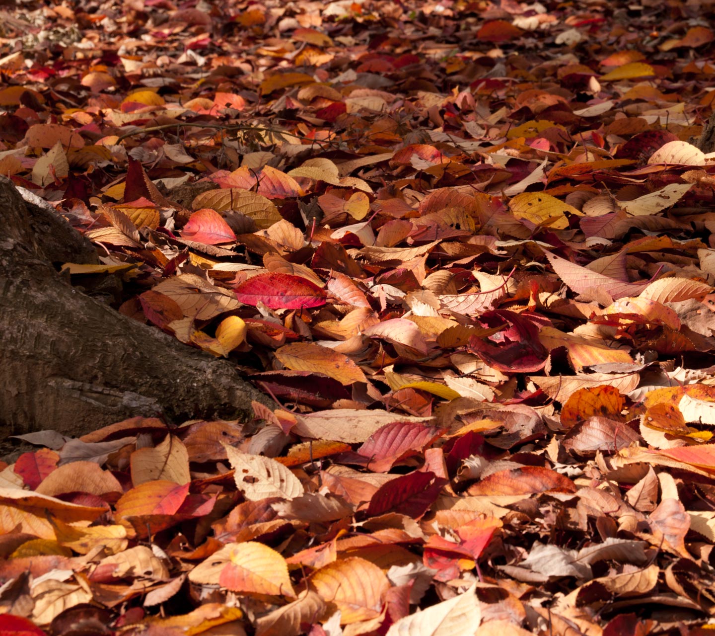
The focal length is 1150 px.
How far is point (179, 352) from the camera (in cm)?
99.0
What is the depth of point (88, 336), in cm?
93.7
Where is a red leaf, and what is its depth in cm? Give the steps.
Pixel: (523, 481)
Edge pixels: (469, 487), (570, 480)
Size in pixels = √((570 - 469)² + (487 - 480)²) = 101 px
True size ≈ 7.7 cm
Depth = focal length × true size / size in pixels = 1150 × 7.7 / 101 = 87.7 cm
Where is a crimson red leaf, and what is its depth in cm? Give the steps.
Pixel: (280, 292)
Edge pixels: (236, 289), (324, 294)
Size in pixels = √((324 - 236)² + (294 - 289)²) = 88 px
True size ≈ 8.3 cm
Depth = focal length × true size / size in pixels = 1150 × 8.3 / 88 = 108.5 cm
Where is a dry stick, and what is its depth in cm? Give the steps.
Pixel: (208, 126)
Edge pixels: (118, 137), (321, 141)
Size in pixels = √((321 - 118)² + (141 - 137)²) = 203 px
True size ≈ 25.6 cm
Depth = focal length × true size / size in pixels = 1150 × 25.6 / 203 = 145.0 cm
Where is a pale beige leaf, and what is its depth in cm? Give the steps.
Pixel: (348, 424)
Edge pixels: (294, 429), (432, 419)
Size in pixels = √((432 - 294)² + (429 - 419)²) = 138 px
True size ≈ 11.4 cm
Depth = focal length × true size / size in pixels = 1150 × 11.4 / 138 = 95.0 cm
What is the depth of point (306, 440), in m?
0.935
